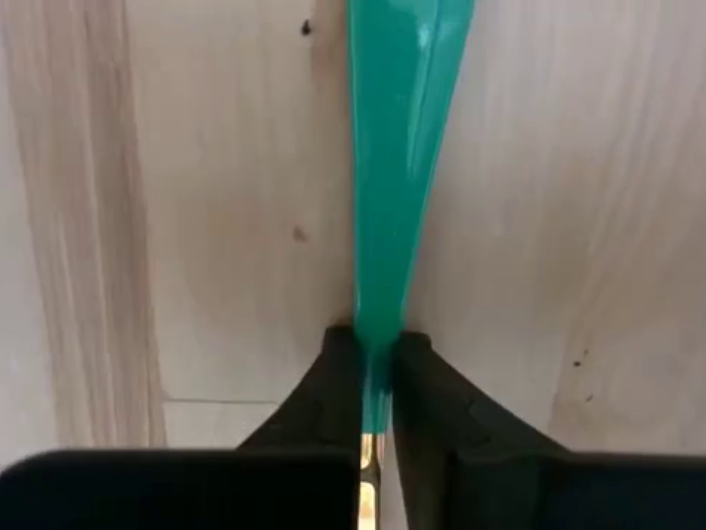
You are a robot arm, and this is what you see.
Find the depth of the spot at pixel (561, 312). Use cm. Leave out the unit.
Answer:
8.3
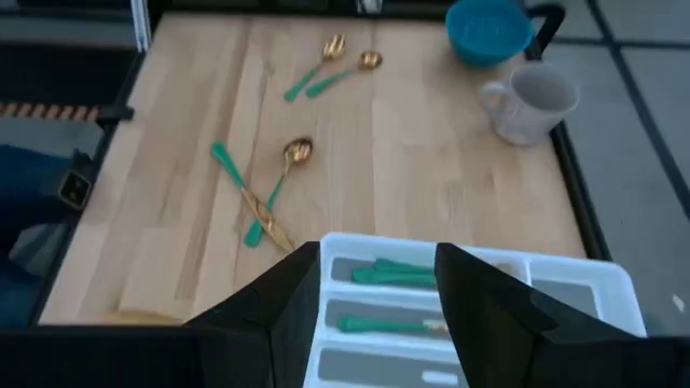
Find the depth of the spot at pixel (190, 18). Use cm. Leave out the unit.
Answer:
70.4
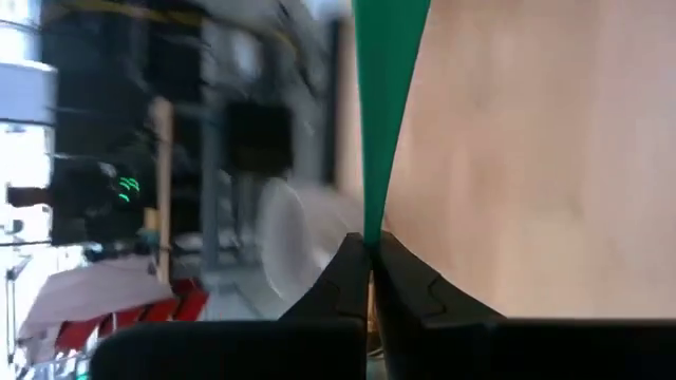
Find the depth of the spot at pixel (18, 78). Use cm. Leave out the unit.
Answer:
222.1
